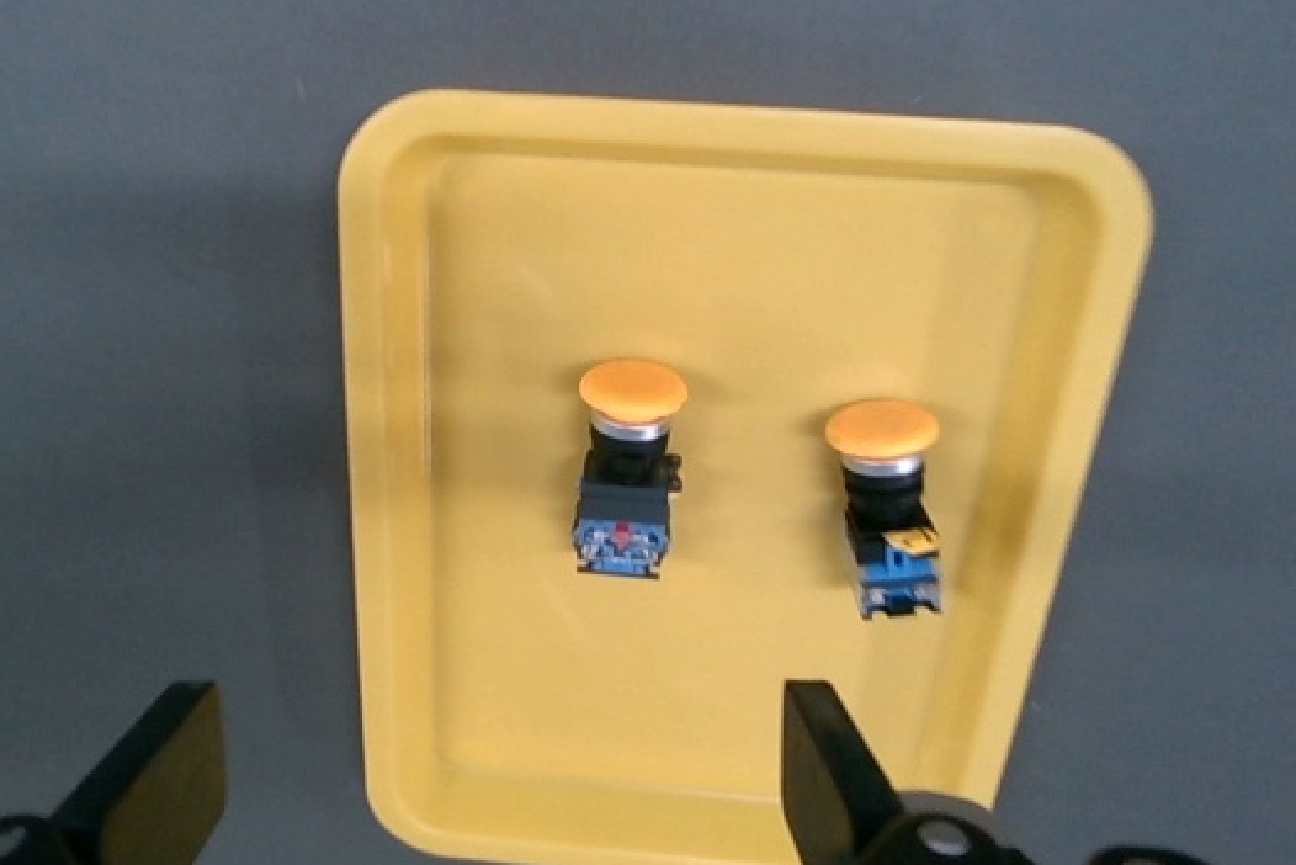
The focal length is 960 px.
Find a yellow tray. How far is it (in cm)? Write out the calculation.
Position in the image: (740, 250)
Endpoints: (349, 474), (1072, 519)
Apparent span = sqrt((1072 - 349)^2 + (519 - 474)^2) = 724 px
Physical span: about 26.6 cm
Distance = focal length * physical span / apparent span = 960 * 26.6 / 724 = 35.3 cm
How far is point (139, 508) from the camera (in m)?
0.414
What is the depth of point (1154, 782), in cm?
41.6
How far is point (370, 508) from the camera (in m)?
0.366
